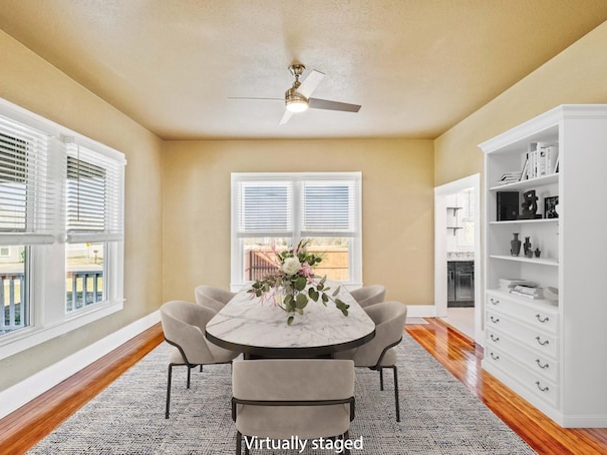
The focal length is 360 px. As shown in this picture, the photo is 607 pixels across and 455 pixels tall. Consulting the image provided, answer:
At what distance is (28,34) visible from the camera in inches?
99.4

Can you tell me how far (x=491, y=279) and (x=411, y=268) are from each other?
217 centimetres

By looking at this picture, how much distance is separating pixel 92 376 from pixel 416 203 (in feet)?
15.3

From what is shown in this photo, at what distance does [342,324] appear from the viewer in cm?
224

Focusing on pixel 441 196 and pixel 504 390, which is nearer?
pixel 504 390

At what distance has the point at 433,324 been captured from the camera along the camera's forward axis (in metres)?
5.09

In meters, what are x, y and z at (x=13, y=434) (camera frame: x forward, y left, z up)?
(2.32, 1.90, -1.36)

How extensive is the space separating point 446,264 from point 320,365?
4.54 m

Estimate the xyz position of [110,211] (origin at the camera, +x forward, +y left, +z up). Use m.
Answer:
(3.99, 2.17, 0.18)

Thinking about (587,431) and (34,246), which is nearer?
(587,431)

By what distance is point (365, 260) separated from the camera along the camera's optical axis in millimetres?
5510

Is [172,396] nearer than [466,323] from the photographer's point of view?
Yes

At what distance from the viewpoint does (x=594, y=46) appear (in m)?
2.54

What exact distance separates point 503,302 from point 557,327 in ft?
2.10

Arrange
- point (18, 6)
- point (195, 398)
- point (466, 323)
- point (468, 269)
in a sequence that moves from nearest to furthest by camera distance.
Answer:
point (18, 6)
point (195, 398)
point (466, 323)
point (468, 269)

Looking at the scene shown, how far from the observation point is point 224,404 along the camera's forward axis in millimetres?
2697

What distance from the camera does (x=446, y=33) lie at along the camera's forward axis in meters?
2.53

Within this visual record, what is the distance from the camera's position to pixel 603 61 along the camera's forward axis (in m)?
2.50

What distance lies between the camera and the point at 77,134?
327 cm

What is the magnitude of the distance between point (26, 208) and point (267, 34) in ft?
7.48

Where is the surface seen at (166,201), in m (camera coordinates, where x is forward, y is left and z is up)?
(5.53, 2.14, 0.40)

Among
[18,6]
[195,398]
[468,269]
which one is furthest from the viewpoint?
[468,269]

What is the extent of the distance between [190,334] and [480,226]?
349 centimetres
